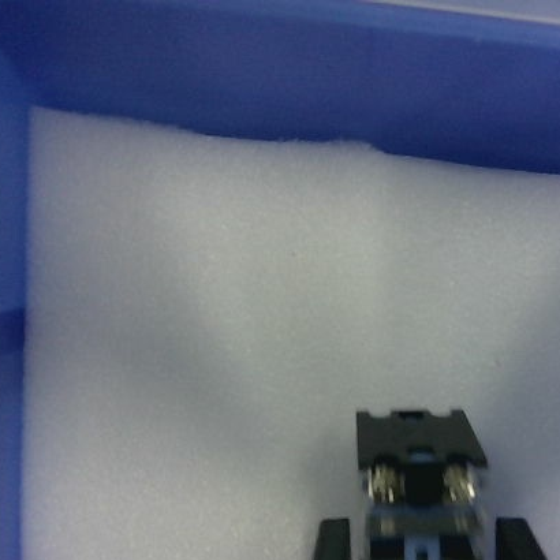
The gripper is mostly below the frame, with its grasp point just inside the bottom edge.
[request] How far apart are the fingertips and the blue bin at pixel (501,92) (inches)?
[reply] 4.8
